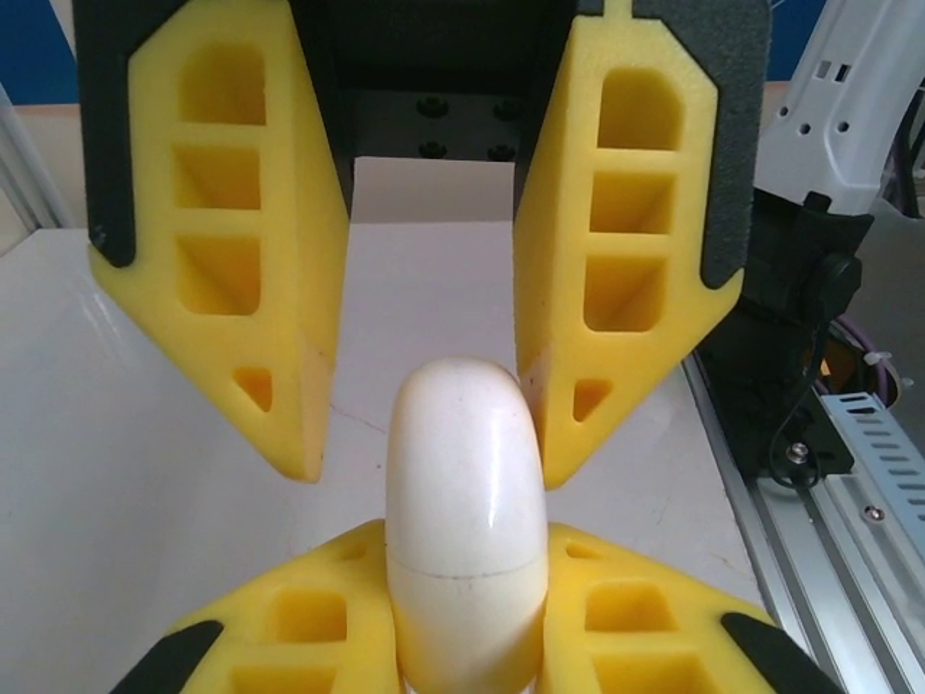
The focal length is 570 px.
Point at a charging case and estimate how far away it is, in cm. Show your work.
Location: (464, 519)
Endpoints: (385, 528), (546, 523)
Size in pixels = √((546 − 385)² + (528 − 523)²) = 161 px
Physical size ≈ 1.9 cm
Depth = focal length × physical size ÷ size in pixels = 570 × 1.9 ÷ 161 = 6.7 cm
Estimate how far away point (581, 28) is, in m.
0.070
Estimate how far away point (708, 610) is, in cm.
6.3
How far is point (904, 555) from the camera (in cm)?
31.4
